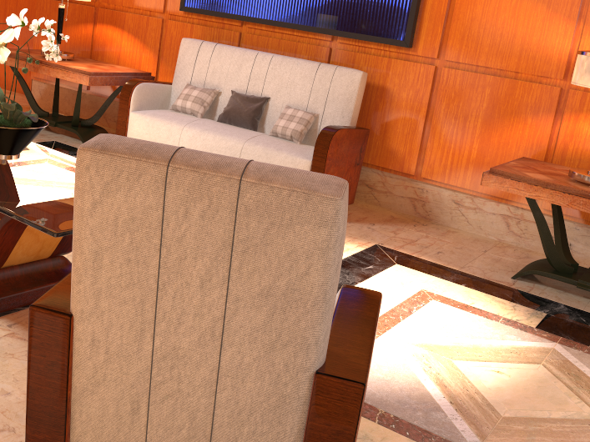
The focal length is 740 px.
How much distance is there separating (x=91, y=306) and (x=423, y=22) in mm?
3870

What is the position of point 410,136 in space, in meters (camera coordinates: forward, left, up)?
(5.06, -0.78, 0.58)

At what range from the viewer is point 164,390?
160 cm

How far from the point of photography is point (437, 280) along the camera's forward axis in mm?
3958

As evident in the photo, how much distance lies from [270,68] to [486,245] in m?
1.91

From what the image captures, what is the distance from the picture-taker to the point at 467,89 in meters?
4.81

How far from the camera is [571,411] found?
280 cm

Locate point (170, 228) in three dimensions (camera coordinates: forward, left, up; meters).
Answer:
(1.45, 0.24, -0.02)

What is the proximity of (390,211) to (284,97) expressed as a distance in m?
1.09

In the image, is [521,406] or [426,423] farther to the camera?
[521,406]

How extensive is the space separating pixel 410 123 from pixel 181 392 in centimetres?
375

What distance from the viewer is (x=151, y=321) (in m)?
1.54

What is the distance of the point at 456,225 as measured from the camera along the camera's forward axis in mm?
5058

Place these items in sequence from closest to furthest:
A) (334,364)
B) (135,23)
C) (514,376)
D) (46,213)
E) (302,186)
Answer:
(302,186) → (334,364) → (46,213) → (514,376) → (135,23)

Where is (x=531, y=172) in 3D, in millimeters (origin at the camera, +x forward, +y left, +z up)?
(4033, -1261, 265)

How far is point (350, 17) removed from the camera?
508 centimetres

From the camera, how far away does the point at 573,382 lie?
3.04m

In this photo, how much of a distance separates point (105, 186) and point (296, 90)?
3784 mm

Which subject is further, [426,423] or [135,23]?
[135,23]

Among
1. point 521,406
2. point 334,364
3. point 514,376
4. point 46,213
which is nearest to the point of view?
point 334,364

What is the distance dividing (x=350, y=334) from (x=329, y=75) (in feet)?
11.7

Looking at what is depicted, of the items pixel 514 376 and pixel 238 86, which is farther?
pixel 238 86

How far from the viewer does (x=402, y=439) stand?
2.42m
